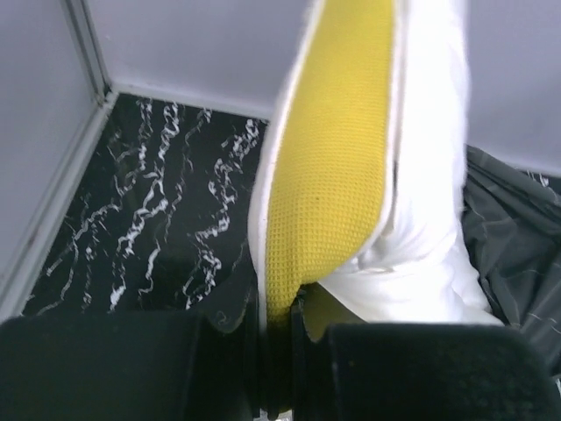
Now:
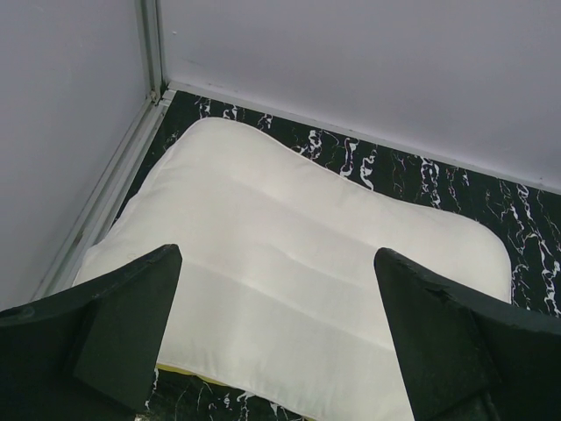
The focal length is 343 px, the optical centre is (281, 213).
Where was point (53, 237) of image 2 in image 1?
[8, 237]
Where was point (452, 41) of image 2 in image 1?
hidden
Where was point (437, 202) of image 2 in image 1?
hidden
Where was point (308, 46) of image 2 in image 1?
[234, 43]
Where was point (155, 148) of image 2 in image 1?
[100, 149]
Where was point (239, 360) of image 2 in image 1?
hidden
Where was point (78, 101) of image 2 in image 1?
[15, 112]
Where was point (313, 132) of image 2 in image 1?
[250, 121]
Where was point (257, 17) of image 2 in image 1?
[182, 20]
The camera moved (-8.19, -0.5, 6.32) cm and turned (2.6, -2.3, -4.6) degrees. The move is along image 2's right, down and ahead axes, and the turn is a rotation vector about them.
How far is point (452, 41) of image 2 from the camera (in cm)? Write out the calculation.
Same point in image 1: hidden, so can't triangulate
Depth by eye: about 52.2 cm
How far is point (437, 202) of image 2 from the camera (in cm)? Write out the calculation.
Same point in image 1: hidden, so can't triangulate
Depth by eye: about 63.1 cm
